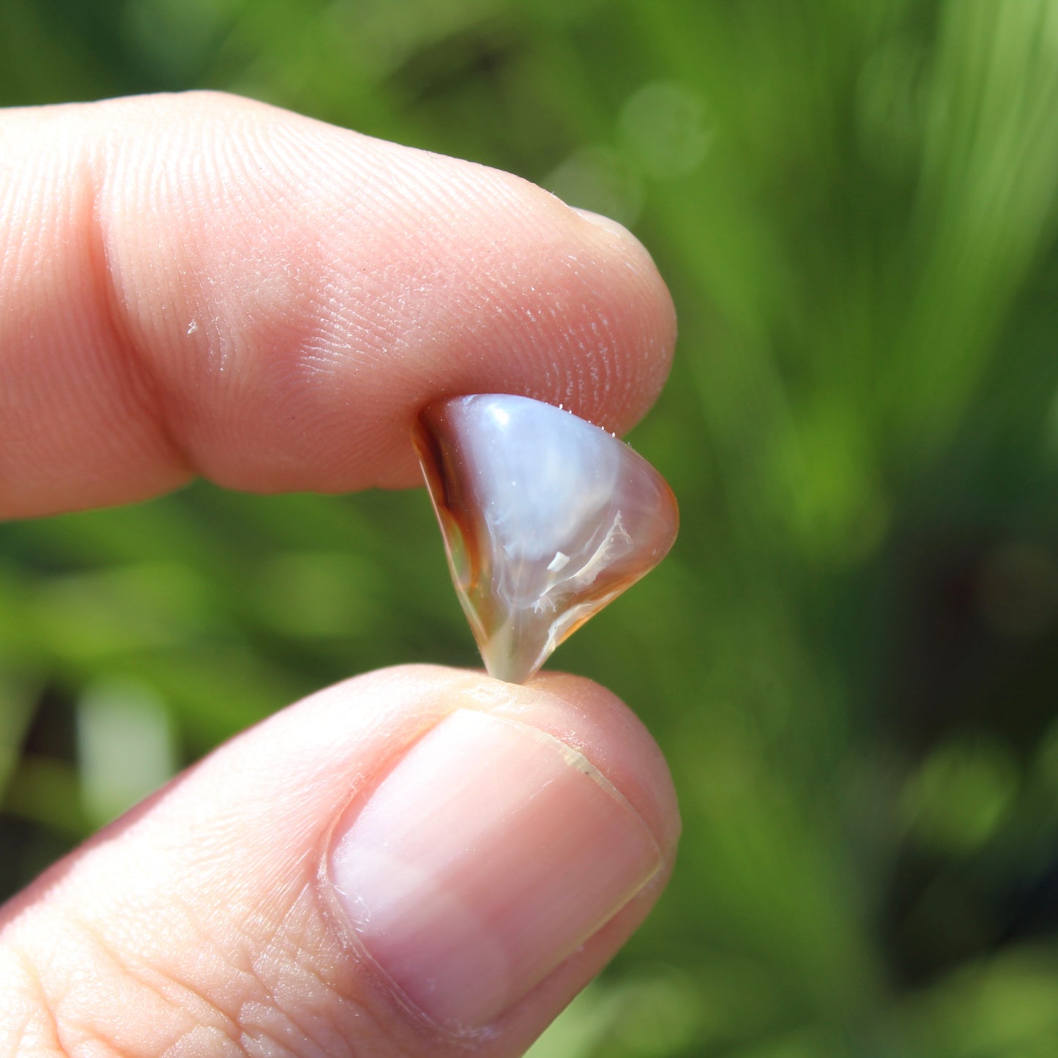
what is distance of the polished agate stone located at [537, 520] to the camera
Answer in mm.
Approximately 83 mm
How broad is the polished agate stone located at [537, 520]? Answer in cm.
Approximately 1.3 cm
